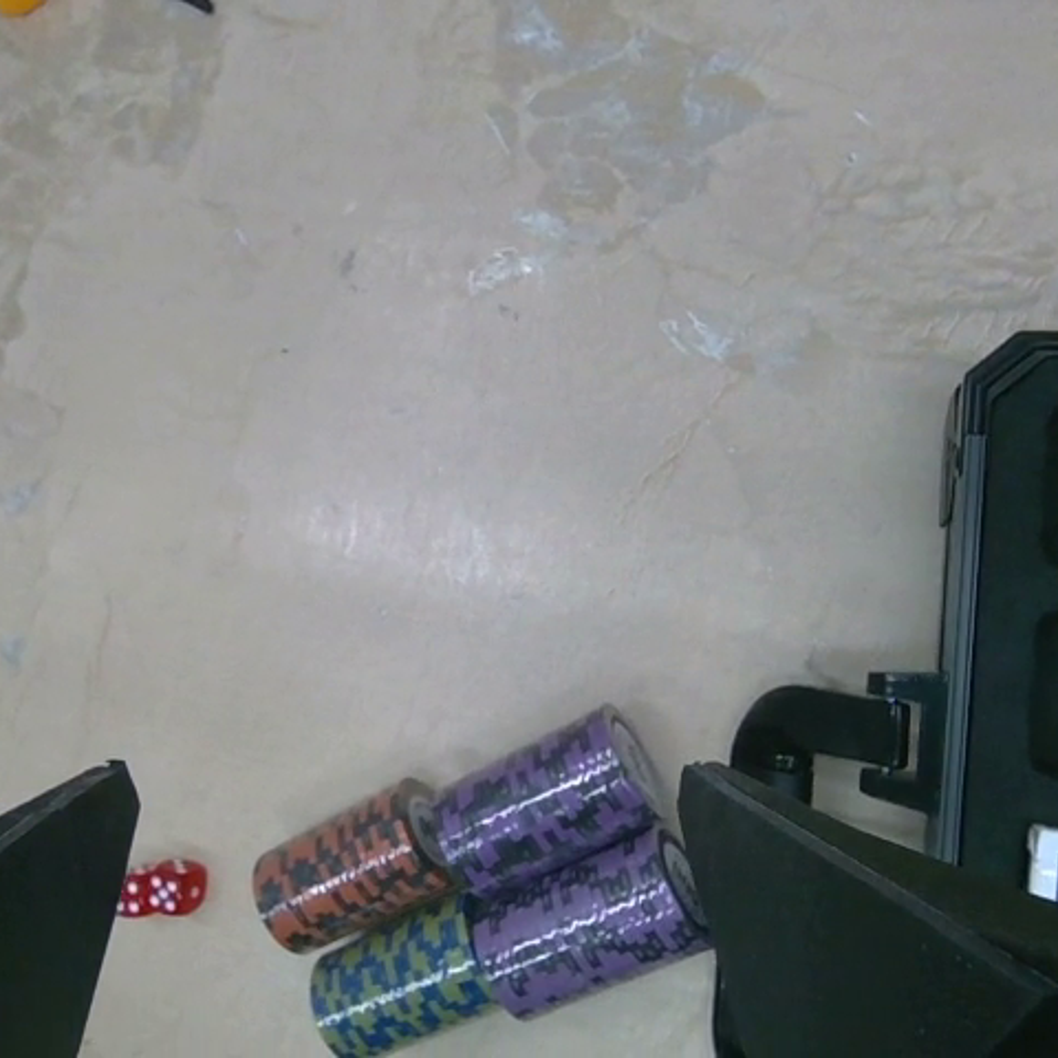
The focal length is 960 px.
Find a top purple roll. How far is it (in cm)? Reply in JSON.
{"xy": [569, 794], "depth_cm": 29.4}
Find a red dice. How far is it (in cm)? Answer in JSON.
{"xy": [166, 887], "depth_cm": 38.2}
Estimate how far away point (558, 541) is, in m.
0.339
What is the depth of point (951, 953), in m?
0.073
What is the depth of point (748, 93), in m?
0.318
